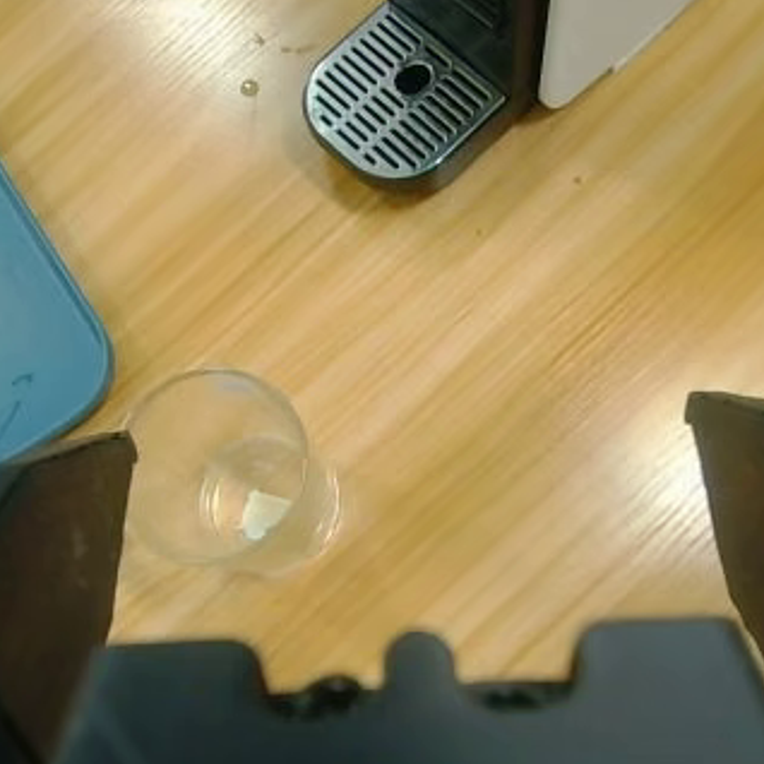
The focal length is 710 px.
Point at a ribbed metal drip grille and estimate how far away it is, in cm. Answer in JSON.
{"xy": [392, 133], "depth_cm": 34.0}
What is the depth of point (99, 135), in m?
0.38
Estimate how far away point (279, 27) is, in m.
0.39
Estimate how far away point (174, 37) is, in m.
0.39
